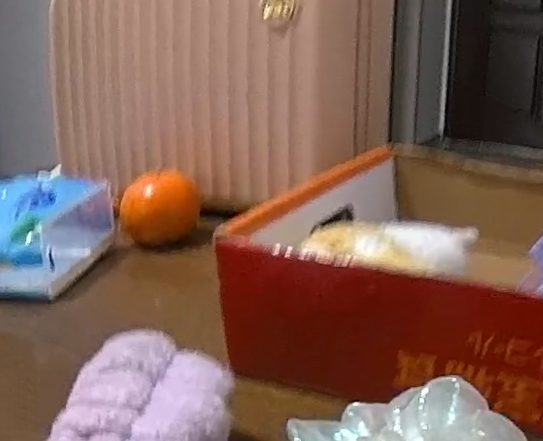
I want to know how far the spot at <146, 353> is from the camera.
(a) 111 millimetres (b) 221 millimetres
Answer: b
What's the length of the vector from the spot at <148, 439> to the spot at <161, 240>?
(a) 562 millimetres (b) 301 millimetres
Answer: b
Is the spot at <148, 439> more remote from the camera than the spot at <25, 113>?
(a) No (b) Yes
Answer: a
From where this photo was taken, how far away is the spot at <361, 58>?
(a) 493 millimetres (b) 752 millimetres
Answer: a
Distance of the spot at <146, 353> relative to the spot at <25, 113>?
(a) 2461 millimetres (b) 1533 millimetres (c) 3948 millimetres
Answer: c
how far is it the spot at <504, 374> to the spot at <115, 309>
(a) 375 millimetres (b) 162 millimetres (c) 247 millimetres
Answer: c
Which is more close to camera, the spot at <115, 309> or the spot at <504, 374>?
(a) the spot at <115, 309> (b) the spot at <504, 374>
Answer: b
